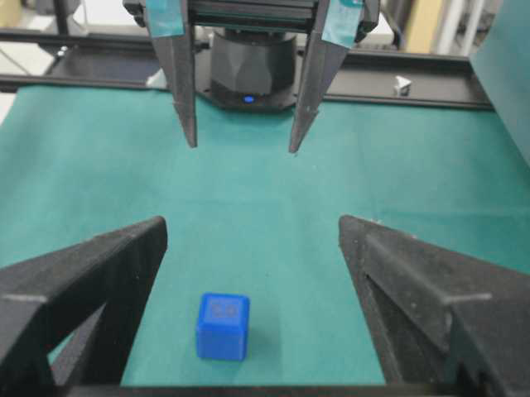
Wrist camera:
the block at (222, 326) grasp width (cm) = 4
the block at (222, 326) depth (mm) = 404
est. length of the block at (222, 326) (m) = 0.05
